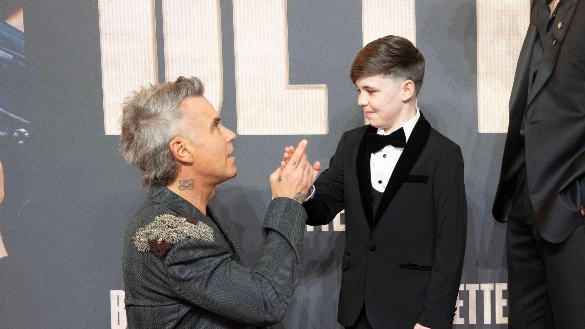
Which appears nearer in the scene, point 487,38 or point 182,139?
point 182,139

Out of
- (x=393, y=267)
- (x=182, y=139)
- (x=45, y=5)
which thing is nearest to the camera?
(x=182, y=139)

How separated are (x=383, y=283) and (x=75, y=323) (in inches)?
64.0

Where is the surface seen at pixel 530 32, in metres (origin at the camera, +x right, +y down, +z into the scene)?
(0.85, -0.47, 1.71)

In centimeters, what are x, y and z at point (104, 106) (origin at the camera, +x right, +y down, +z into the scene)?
(-93, -29, 236)

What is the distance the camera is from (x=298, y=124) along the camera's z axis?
2371mm

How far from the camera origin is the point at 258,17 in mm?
2348

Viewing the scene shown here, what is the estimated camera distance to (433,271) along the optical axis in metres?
1.67

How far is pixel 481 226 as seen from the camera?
2.42m

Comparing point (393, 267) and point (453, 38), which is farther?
point (453, 38)

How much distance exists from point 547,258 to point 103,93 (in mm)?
2042

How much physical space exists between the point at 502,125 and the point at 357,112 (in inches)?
28.4

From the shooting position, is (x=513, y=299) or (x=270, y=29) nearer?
(x=513, y=299)

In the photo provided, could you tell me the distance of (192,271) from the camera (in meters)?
1.24

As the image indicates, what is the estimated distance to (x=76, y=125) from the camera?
2361 mm

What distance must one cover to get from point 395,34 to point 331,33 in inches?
12.5

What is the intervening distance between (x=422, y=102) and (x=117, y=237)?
1.67 m

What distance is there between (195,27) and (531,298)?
6.12 feet

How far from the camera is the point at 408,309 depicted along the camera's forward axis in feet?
5.49

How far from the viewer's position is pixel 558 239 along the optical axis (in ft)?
4.88

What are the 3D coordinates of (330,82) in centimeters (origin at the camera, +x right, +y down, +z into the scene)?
(18, -40, 236)

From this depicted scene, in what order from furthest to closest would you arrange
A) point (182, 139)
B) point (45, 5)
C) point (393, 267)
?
point (45, 5)
point (393, 267)
point (182, 139)

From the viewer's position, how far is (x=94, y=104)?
2.36 meters
